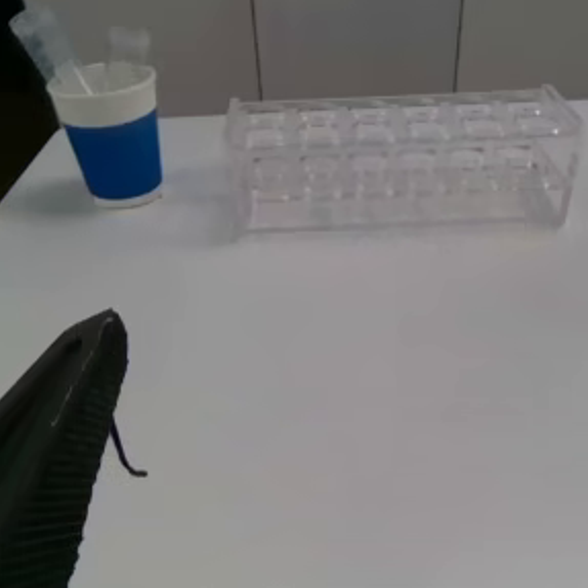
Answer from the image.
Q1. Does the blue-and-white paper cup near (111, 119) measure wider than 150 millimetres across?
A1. no

